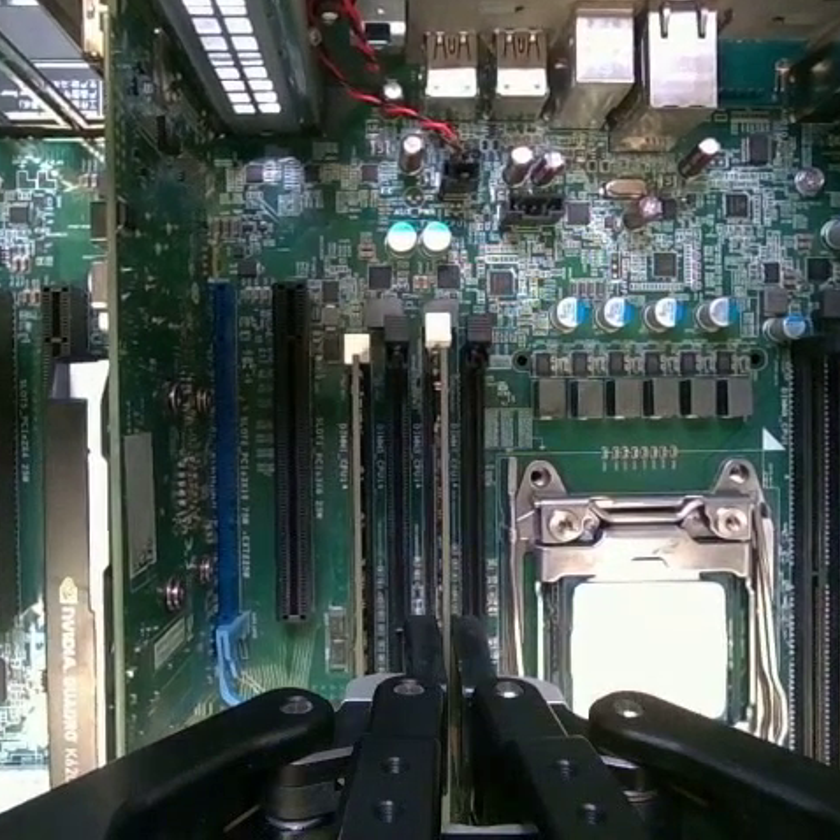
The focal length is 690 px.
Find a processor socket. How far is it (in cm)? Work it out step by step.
Location: (647, 612)
Endpoints: (538, 602), (774, 600)
Apparent size = √((774 - 538)² + (602 - 600)²) = 236 px
Actual size ≈ 6.6 cm
Distance from the camera = focal length × actual size / apparent size = 690 × 6.6 / 236 = 19.3 cm
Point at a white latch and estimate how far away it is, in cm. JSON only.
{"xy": [438, 327], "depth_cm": 17.3}
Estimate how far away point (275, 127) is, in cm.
18.7
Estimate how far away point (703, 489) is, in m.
0.192
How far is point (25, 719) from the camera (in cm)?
19.0
